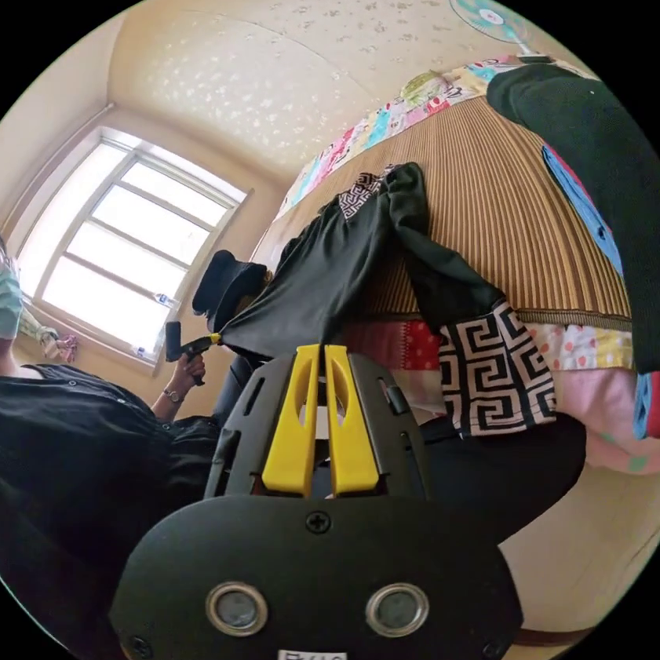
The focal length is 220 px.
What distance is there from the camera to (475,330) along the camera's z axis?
0.714 feet

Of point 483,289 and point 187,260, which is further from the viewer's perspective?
point 187,260

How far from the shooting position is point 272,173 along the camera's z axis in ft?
6.47

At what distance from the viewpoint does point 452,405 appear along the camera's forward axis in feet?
0.69

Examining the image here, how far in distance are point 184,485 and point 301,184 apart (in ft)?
6.09

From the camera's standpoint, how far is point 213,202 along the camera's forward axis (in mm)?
2029

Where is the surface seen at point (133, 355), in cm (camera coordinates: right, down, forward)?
(-182.3, 18.6, 153.3)

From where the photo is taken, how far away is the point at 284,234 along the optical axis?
3.636 ft

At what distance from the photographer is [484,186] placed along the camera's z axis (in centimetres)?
28.2

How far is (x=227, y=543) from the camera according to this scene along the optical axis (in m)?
0.03

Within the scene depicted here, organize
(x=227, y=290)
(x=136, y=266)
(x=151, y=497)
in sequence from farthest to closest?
(x=136, y=266)
(x=227, y=290)
(x=151, y=497)

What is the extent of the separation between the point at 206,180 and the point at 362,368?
277.2cm

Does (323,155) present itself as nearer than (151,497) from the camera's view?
No

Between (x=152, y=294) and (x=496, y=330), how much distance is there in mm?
2372

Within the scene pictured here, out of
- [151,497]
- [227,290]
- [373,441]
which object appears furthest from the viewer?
[227,290]

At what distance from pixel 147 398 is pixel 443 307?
7.730 ft

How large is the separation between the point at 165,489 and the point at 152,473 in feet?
0.11

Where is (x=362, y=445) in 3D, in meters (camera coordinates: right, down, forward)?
(0.011, 0.038, 0.066)

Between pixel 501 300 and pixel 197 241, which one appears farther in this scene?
pixel 197 241

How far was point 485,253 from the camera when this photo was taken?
0.25 metres

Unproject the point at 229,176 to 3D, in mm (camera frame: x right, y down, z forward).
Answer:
(-1025, -1645, 1880)

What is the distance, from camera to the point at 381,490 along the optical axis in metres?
0.06

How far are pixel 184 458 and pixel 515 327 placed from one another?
0.50 m
